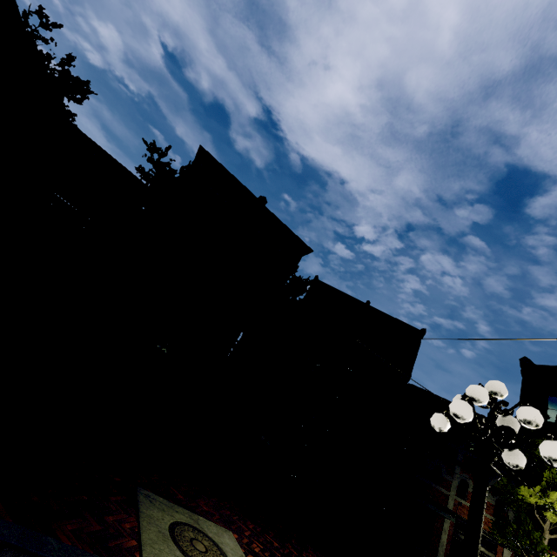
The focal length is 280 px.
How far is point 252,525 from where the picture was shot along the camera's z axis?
248 inches

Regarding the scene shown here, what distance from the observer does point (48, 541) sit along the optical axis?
94.5 inches

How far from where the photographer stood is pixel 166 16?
77812mm

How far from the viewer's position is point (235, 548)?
4.69 m

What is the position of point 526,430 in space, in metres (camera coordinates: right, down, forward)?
(13.66, 8.35, 15.31)

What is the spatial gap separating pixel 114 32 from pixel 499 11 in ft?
354

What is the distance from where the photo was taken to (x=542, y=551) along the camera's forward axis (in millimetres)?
13117

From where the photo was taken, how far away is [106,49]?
247 ft

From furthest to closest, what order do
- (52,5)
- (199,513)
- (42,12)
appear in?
(52,5) → (42,12) → (199,513)

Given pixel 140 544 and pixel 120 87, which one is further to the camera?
pixel 120 87

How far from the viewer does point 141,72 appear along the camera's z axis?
79.6m

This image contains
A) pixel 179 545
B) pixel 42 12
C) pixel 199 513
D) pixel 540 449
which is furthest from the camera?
pixel 42 12

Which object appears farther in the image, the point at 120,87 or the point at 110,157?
the point at 120,87

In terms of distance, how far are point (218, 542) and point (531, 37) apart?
127 metres

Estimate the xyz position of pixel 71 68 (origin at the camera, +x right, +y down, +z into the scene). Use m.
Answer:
(-54.46, -55.38, 73.38)

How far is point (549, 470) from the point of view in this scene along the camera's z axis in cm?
1402

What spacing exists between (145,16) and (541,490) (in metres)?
116

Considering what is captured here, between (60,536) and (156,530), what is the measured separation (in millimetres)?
1455

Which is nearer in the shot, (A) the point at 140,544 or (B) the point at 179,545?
(A) the point at 140,544

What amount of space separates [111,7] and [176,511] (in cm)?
11044

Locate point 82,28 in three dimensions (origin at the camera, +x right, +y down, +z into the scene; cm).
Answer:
(-5105, -6508, 7244)

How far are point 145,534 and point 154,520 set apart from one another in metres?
0.50

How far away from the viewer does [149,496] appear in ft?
15.1
